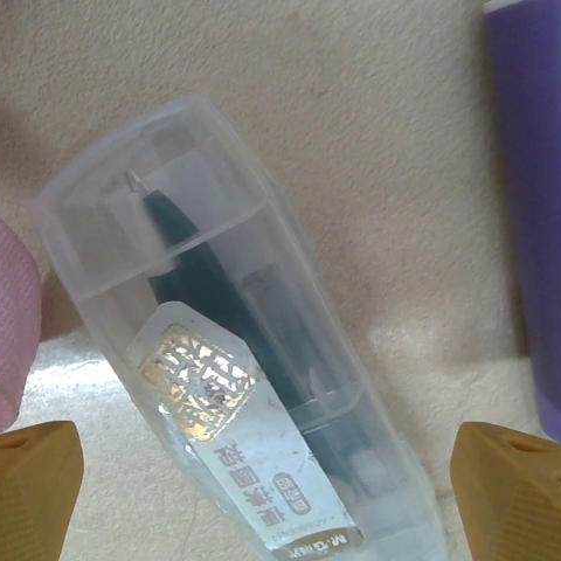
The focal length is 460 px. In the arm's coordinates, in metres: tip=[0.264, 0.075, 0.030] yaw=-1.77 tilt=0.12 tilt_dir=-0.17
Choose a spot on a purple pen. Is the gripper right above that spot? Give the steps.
Purple pen: pixel (542, 40)
Going straight down, the gripper lands at: (273, 395)
Offset right in the picture ≈ 0.046 m
Offset up in the picture ≈ 0.077 m
Picture right, in the arm's axes = (cos(yaw), sin(yaw)) = (cos(-1.77), sin(-1.77)) = (-0.198, -0.980)
Picture up, in the arm's axes = (-sin(yaw), cos(yaw)) = (0.980, -0.198)
Move = offset right × picture right + offset up × picture up = 0.046 × (-0.198, -0.980) + 0.077 × (0.980, -0.198) = (0.066, -0.060) m
Target = tip + move = (0.264, 0.075) + (0.066, -0.060) = (0.330, 0.015) m
Distance to move = √(0.066² + (-0.060)²) = 0.089 m
Lined up (within 0.02 m)? 0.089 ≥ 0.02, so no
